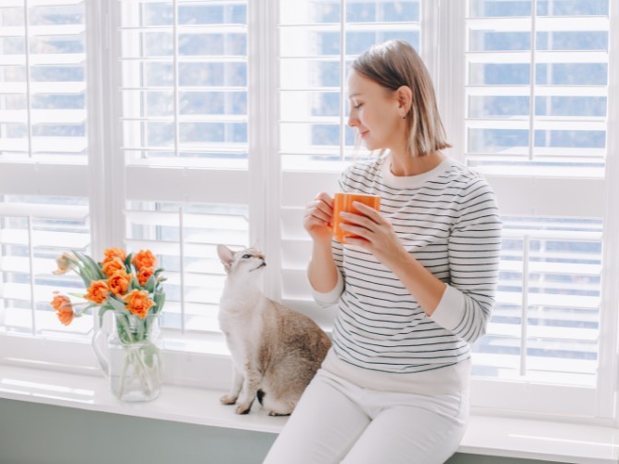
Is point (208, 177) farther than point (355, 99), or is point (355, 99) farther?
point (208, 177)

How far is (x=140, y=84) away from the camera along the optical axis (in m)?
2.25

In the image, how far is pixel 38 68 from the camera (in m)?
2.28

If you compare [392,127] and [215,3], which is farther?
[215,3]

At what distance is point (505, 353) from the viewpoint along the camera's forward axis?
1963 millimetres

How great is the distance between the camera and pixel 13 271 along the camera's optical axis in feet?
7.54

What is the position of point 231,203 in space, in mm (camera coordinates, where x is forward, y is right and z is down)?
(2134, -200, -73)

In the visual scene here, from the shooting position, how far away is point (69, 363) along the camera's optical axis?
2339mm

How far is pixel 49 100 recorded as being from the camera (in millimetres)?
2270

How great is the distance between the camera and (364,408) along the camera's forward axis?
1755 mm

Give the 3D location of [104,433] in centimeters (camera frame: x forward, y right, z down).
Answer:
(215, -53, 52)

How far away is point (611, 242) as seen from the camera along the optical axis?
6.09 feet

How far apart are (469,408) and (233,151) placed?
0.84 metres

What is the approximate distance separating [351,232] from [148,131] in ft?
2.76

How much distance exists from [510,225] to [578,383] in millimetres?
399

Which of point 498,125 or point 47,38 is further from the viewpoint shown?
point 47,38

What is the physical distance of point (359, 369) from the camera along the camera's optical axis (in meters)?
1.78

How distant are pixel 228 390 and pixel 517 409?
73cm

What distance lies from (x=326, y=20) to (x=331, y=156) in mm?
335

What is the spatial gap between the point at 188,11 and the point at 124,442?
1118 millimetres

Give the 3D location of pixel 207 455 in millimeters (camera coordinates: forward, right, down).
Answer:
(2050, -252, 550)
